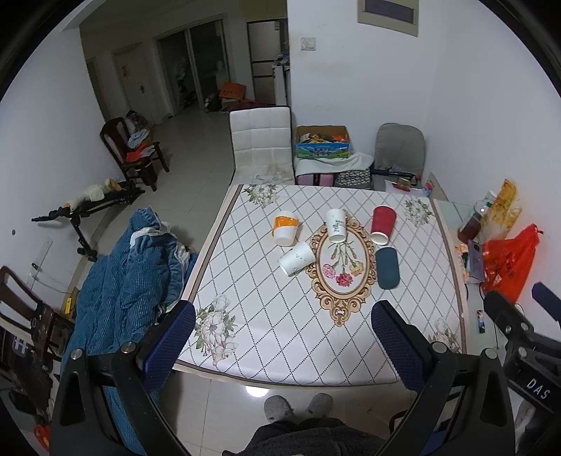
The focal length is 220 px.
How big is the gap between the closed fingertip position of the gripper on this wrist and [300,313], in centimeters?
45.8

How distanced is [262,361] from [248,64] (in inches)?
169.64

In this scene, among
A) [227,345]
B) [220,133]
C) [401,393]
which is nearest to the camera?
[227,345]

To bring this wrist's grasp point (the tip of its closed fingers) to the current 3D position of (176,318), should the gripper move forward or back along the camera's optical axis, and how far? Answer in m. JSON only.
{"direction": "back", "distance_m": 0.038}

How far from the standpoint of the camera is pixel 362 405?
88.7cm

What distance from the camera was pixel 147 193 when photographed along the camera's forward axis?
2.177m

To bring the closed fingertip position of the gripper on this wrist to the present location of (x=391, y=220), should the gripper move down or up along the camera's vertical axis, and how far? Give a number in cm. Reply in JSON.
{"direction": "up", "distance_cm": 9.3}

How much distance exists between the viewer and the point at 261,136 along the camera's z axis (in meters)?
1.333

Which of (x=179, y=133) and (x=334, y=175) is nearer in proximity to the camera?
(x=334, y=175)

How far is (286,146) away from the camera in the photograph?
137.8 cm

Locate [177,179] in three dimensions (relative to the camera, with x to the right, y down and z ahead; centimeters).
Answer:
(-124.7, -70.1, 228.0)

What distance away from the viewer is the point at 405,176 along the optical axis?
1.312 m

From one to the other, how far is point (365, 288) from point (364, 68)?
1297 mm

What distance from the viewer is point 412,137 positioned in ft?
3.970

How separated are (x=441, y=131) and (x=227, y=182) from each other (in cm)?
198.6

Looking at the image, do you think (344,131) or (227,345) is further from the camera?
(344,131)

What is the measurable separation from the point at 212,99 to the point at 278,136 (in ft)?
10.569

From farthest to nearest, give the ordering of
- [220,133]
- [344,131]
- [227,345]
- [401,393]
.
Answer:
[220,133] > [344,131] > [401,393] > [227,345]

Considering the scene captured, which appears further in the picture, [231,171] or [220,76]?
[220,76]

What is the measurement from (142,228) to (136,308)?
17.64 inches

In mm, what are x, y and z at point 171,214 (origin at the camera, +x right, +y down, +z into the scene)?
(-1085, -234, 1911)

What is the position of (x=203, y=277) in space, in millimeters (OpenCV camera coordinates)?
(-248, 122, 636)

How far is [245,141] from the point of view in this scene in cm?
135.7

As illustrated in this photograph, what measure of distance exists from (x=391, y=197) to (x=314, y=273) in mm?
490

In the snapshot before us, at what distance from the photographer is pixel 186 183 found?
2211 mm

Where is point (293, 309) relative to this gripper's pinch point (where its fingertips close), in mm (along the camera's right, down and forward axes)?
(32, 158, 432)

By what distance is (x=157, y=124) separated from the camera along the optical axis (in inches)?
147.03
